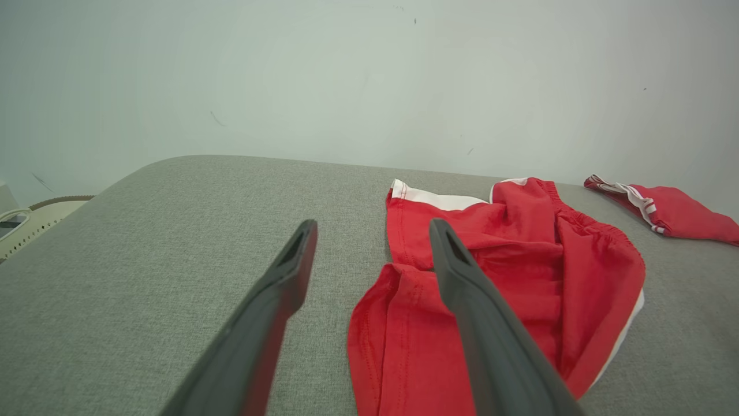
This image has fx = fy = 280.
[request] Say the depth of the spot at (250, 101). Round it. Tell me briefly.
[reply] The depth of the spot at (250, 101) is 21 in.
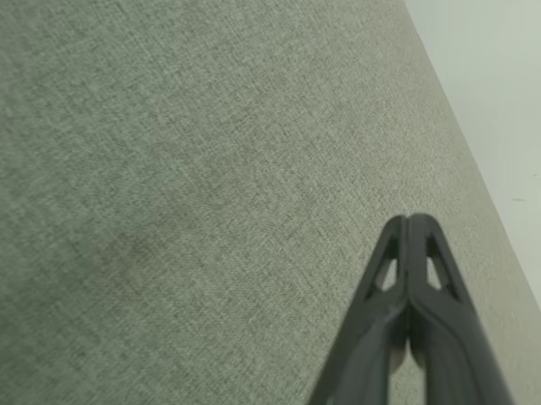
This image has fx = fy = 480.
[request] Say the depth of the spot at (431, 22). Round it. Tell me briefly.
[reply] The depth of the spot at (431, 22) is 20 in.
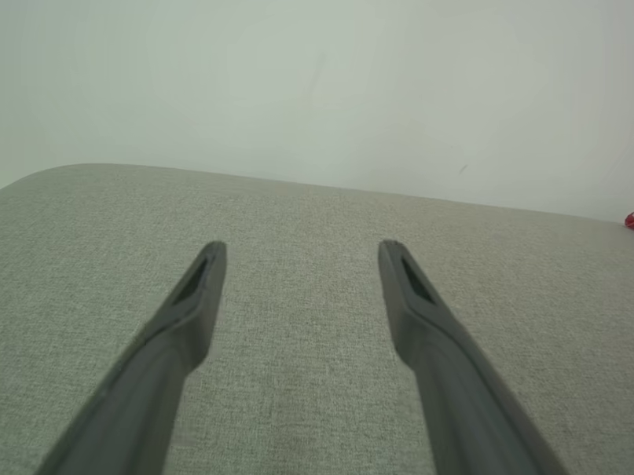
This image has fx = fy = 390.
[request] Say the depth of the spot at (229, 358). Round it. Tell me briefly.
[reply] The depth of the spot at (229, 358) is 9 in.
